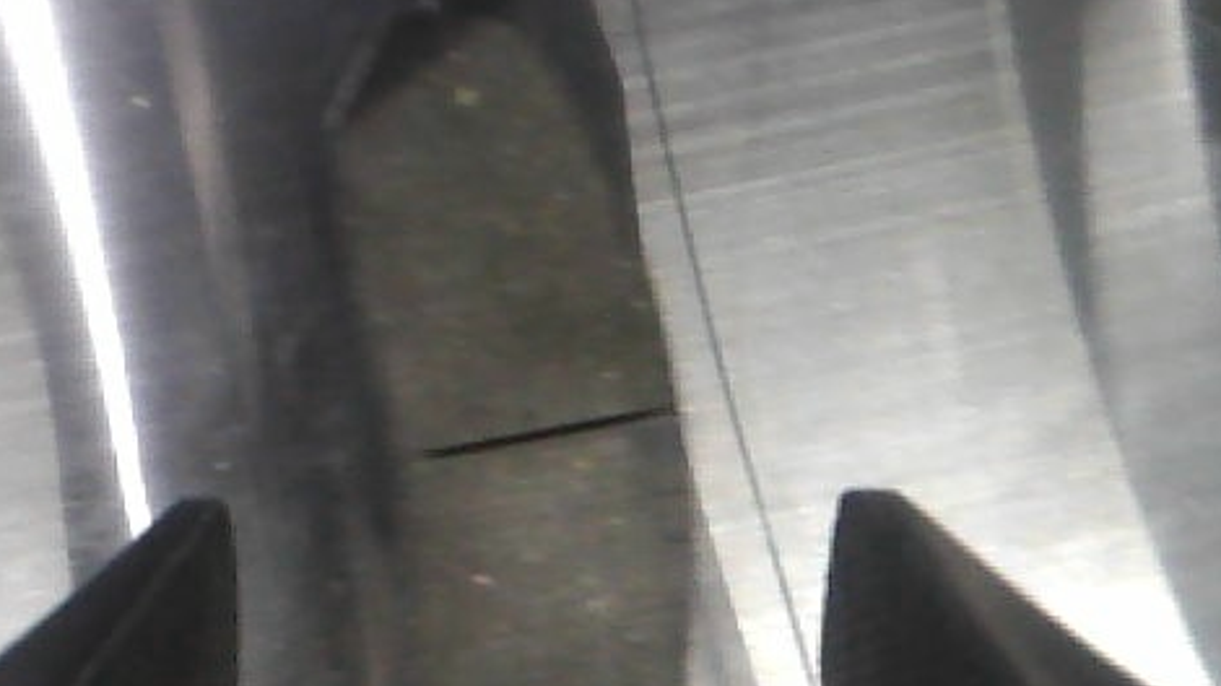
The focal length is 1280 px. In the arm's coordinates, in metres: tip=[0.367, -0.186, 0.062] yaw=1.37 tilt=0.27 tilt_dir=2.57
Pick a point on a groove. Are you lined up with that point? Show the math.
Groove: pixel (546, 432)
Going straight down, the gripper lands at: (498, 450)
Error right in the picture ≈ 0.007 m
Error up in the picture ≈ 0.002 m
Picture right, in the arm's axes = (cos(yaw), sin(yaw)) = (cos(1.37), sin(1.37)) = (0.199, 0.980)
Picture up, in the arm's axes = (-sin(yaw), cos(yaw)) = (-0.980, 0.199)
Move = error right * picture right + error up * picture up = 0.007 * (0.199, 0.980) + 0.002 * (-0.980, 0.199) = (-0.001, 0.007) m
Target = tip + move = (0.367, -0.186) + (-0.001, 0.007) = (0.366, -0.179) m
Distance to move = sqrt((-0.001)^2 + 0.007^2) = 0.007 m
Lined up (within 0.02 m)? 0.007 < 0.02, so yes
